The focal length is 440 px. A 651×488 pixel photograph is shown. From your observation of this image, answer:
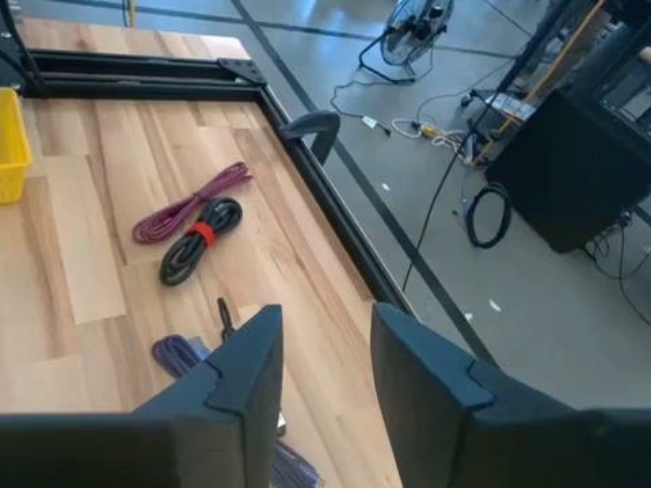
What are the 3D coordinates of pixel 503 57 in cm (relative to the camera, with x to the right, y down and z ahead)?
(155.4, -163.5, 399.4)

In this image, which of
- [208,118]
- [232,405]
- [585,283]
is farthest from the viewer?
[585,283]

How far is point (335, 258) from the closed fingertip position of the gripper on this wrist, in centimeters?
39.6

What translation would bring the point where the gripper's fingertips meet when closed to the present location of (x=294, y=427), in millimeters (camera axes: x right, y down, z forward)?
(-27, 133, 254)

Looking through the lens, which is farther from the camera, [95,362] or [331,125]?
[331,125]

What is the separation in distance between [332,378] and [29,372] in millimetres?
249

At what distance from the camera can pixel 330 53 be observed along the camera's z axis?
9.551ft

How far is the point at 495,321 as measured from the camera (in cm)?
181.4

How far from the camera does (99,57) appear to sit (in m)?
0.545

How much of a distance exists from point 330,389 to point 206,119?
1.261ft

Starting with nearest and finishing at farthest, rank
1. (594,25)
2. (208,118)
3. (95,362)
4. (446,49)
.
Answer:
(95,362) → (208,118) → (594,25) → (446,49)

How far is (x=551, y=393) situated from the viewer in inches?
66.24

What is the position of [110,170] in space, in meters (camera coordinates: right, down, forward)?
(-0.234, -0.080, 0.462)

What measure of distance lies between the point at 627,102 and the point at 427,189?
3.607ft

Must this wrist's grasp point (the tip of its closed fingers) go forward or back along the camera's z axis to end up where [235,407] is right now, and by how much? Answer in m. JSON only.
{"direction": "back", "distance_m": 0.052}

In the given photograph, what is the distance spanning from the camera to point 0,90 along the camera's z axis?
39.7 centimetres

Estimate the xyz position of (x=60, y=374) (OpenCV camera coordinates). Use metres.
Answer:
(-0.201, 0.099, 0.316)

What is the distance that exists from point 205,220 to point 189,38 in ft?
1.320

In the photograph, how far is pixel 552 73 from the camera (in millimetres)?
2630

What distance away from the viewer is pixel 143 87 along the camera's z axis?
1.797 feet

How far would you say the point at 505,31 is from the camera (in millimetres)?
4452

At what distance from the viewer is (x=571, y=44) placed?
2.527 meters

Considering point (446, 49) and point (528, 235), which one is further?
point (446, 49)

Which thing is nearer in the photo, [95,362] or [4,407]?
[4,407]

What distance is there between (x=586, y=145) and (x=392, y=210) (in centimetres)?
94.5

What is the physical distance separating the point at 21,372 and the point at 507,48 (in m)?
4.702

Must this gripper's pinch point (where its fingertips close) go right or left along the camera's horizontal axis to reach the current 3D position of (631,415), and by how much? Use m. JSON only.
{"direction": "right", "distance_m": 0.025}
